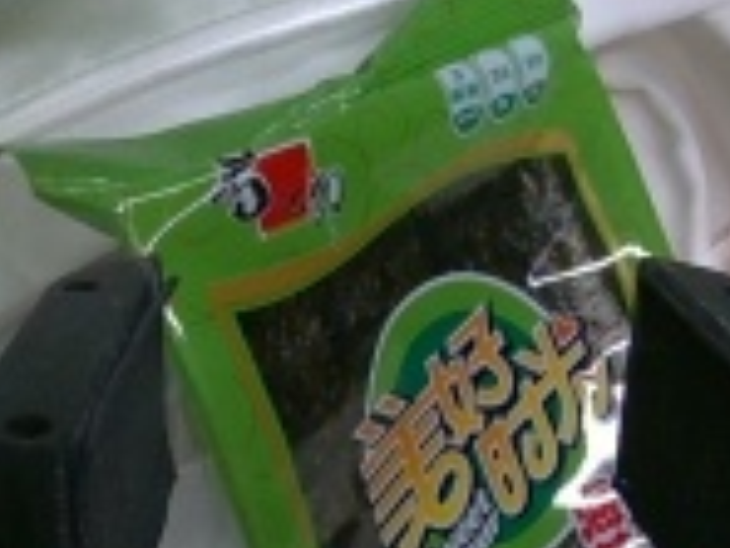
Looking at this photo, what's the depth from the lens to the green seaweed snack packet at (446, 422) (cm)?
Depth: 17.4 cm.
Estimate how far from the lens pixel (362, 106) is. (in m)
Roughly 0.166 m.
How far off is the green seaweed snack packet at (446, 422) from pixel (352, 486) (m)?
About 0.021 m.
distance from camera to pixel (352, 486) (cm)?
Roughly 16.1 cm.
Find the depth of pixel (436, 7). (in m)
Close to 0.181 m.
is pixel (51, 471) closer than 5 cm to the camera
No.
